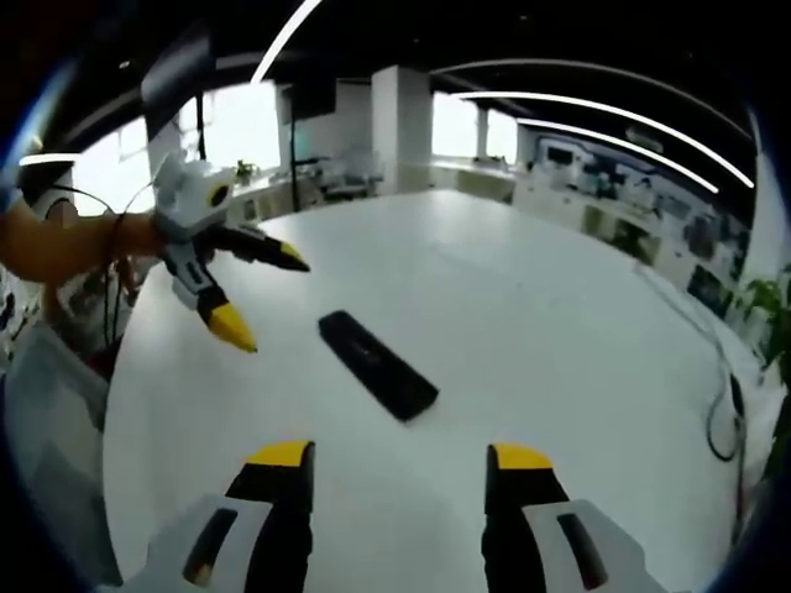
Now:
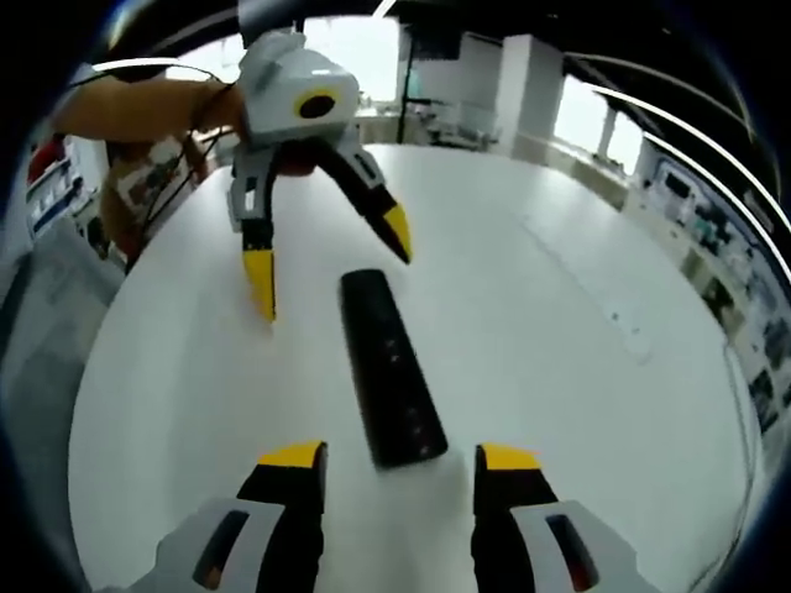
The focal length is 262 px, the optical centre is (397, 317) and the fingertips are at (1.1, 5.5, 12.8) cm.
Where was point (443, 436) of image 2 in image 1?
[433, 392]
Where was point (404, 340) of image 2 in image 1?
[381, 347]
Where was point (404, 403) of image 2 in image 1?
[399, 384]
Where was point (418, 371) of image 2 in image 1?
[401, 362]
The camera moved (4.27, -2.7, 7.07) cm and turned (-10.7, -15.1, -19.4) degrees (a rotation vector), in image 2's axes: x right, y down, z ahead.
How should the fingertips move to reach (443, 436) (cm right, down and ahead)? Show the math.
Same point in image 1: (433, 392)
Lens distortion: too large to triangulate
Depth by eye ≈ 13.6 cm
Right of the camera ≈ 2.6 cm
Down from the camera ≈ 6.8 cm
From the fingertips = (right, down, depth) - fingertips = (2.6, 6.8, 13.6) - (1.1, 5.5, 12.8) = (1.5, 1.3, 0.8) cm
Would closing now pinch that exact spot? maybe
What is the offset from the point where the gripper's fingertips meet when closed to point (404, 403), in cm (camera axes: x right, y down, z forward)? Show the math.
Same point in image 1: (399, 384)
Lens distortion: small
Corrected for the turn = (399, 384) rotated by (10.7, 15.1, 19.4) degrees = (453, 344)
Parallax in y = 344 - 403 = -59 px
Pixels from centre = 344 - 317 = 27 px
Depth = (focal length · move down - pixels from centre · move ahead) / parallax = (262 · (-2.7) - 27 · 7.07) / (-59) = (-707.4 - 190.89) / (-59) = -898.29 / (-59) = 15.2 cm
Right of the camera ≈ 0.5 cm
Down from the camera ≈ 5.2 cm
From the fingertips = (right, down, depth) - fingertips = (0.5, 5.2, 15.2) - (1.1, 5.5, 12.8) = (-0.6, -0.3, 2.4) cm
Would closing now pinch that exact spot? no
